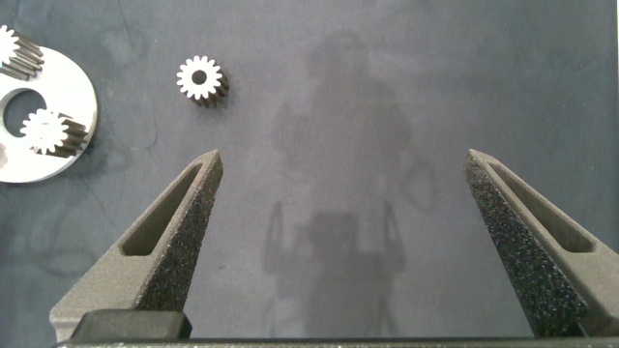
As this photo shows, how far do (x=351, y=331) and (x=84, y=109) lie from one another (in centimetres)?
33.5

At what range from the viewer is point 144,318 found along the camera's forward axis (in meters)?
0.064

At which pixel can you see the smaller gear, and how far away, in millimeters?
(200, 80), 298 millimeters

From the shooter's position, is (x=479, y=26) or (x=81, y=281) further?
(x=479, y=26)

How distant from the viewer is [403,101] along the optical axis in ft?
1.021

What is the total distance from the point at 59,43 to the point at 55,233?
19.4 centimetres

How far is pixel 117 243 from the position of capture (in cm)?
8.5

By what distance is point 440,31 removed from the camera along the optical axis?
1.046ft

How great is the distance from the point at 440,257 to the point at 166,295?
10.64 inches

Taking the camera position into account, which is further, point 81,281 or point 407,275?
point 407,275

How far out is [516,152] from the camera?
304 millimetres

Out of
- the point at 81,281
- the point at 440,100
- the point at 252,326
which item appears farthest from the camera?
the point at 440,100

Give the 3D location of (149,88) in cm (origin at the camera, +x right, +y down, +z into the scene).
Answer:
(-16.6, -8.7, 31.6)

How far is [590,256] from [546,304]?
1.6 centimetres

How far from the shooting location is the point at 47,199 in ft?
1.001

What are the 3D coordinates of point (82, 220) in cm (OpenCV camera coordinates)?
(-22.4, 4.5, 30.2)

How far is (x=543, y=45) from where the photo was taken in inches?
12.45

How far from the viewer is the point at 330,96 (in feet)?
1.026
